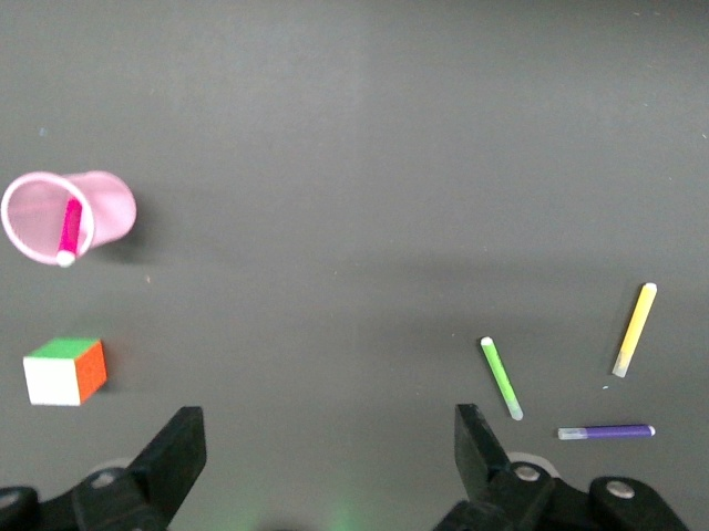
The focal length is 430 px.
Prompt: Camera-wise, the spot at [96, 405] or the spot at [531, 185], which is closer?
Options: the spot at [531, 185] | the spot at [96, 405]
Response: the spot at [531, 185]

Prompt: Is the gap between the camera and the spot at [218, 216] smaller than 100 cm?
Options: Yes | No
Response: Yes

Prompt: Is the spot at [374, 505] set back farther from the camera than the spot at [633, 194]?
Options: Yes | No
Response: Yes

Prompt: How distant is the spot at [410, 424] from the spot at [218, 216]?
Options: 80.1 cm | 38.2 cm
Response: 38.2 cm

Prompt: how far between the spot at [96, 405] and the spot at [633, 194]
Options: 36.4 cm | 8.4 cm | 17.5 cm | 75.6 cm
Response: 75.6 cm

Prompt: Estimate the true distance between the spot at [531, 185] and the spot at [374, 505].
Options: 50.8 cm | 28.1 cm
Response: 50.8 cm

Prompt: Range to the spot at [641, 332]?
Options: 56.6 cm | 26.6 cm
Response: 56.6 cm

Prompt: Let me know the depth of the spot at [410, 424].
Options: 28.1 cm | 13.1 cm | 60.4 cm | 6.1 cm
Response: 60.4 cm

